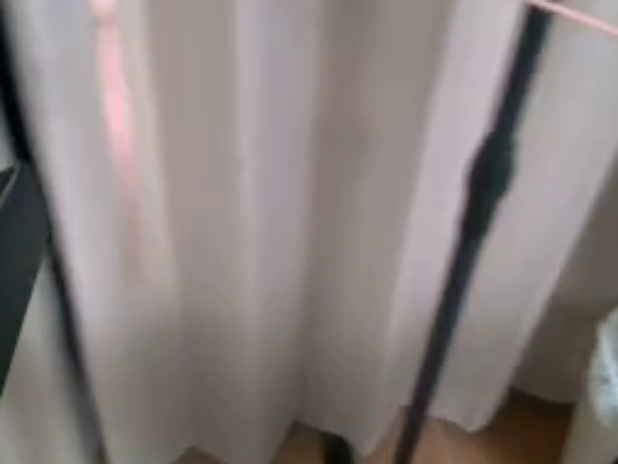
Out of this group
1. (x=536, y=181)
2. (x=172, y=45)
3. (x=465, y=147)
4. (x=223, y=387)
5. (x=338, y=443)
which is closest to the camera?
(x=172, y=45)

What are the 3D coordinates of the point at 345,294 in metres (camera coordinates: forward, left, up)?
(1.046, -0.044, -0.080)

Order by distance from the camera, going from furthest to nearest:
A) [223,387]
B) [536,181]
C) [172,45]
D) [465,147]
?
[223,387] → [536,181] → [465,147] → [172,45]

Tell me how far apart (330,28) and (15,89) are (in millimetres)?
295

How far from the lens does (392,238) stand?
927 mm

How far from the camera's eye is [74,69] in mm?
676

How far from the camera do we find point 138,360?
1.009m

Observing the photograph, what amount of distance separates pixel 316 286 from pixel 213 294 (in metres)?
0.170

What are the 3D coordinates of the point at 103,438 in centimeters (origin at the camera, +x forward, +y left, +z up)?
(107.9, 28.1, -27.9)

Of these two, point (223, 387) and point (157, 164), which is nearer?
point (157, 164)

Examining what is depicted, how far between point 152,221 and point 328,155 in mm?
208

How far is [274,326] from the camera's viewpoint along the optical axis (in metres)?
1.014

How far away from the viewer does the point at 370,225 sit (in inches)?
36.74

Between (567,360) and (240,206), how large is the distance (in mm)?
747

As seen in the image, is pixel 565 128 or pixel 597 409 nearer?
pixel 565 128

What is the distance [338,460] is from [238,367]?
1.180 feet

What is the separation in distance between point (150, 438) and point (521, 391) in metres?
0.674

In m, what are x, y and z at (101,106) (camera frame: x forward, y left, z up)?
(0.728, 0.192, 0.116)

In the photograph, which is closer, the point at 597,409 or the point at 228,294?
the point at 228,294

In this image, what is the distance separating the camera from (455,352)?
123.4 centimetres

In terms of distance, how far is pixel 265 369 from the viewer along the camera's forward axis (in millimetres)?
1063

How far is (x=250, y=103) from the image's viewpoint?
2.389 ft

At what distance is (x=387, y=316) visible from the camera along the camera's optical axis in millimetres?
1028
